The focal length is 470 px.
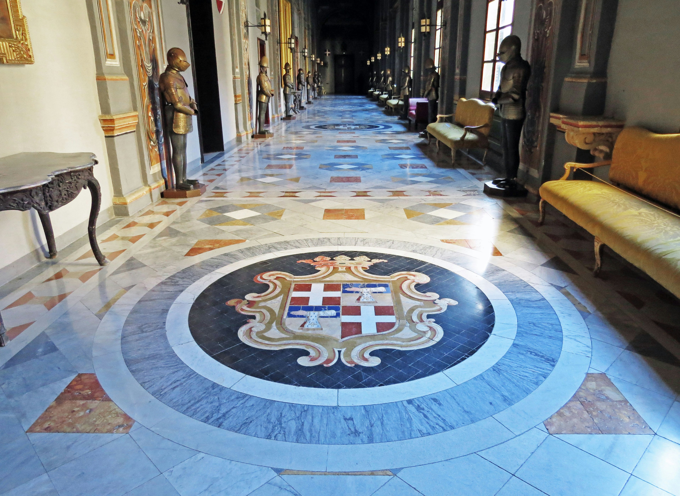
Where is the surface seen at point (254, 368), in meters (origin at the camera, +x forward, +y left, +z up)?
(2.33, 0.42, -0.60)

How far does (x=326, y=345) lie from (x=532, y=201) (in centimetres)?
390

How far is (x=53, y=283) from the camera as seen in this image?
3.35m

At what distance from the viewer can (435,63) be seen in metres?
13.0

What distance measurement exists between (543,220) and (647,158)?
1.19 m

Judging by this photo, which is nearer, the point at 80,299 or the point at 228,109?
the point at 80,299

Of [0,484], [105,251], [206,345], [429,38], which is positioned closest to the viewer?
[0,484]

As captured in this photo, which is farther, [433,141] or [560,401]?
[433,141]

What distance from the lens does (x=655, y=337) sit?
2598 millimetres

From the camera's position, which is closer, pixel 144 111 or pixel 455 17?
pixel 144 111

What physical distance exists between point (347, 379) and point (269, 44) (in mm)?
13238

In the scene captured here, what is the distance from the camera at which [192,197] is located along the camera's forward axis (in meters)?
5.70

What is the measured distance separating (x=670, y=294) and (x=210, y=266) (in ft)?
10.6

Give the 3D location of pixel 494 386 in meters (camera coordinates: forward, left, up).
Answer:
(2.18, -0.72, -0.64)

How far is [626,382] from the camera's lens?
7.29 ft

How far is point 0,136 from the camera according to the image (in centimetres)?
332

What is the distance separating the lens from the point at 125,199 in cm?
488

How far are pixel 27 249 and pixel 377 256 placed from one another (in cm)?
271

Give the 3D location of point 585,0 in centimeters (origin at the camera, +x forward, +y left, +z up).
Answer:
(455, -238, 240)

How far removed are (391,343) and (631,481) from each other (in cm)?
118

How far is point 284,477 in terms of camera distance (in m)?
1.70

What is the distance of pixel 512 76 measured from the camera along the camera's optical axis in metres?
5.30

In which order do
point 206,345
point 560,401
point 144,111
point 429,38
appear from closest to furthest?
point 560,401 < point 206,345 < point 144,111 < point 429,38
